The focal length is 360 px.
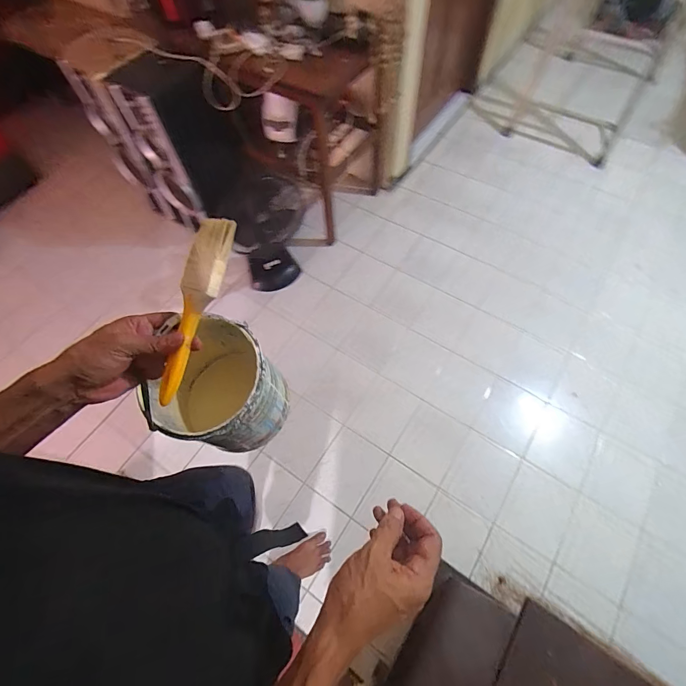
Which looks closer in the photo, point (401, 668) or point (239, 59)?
point (401, 668)

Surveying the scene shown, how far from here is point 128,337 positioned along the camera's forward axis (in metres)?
0.373

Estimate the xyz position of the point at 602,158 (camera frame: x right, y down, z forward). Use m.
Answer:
(1.377, -0.983, 1.934)

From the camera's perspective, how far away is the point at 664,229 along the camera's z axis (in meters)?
1.780

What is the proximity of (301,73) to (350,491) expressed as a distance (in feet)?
4.885

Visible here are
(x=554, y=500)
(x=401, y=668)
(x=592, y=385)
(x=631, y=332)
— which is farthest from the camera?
(x=631, y=332)

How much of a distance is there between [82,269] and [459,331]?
69.68 inches

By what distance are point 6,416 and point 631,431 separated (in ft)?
5.606

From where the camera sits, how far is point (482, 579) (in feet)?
3.642

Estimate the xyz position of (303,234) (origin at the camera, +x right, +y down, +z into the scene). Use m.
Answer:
(-0.190, -0.526, 1.767)

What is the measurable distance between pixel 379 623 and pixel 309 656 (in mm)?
61

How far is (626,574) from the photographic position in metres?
1.104

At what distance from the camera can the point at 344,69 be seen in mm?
1306

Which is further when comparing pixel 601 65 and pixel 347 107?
pixel 601 65

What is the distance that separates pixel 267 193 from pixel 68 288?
1.119 metres

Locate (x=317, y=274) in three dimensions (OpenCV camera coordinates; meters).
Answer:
(-0.120, -0.319, 1.683)

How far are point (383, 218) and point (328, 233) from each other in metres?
0.288

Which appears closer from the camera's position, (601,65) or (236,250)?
(236,250)

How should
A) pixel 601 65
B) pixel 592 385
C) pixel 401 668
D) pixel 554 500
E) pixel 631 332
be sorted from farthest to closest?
pixel 601 65
pixel 631 332
pixel 592 385
pixel 554 500
pixel 401 668

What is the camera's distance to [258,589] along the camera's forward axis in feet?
1.533

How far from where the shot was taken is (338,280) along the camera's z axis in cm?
167.7

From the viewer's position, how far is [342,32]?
1328 mm

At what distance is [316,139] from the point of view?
1.483 m
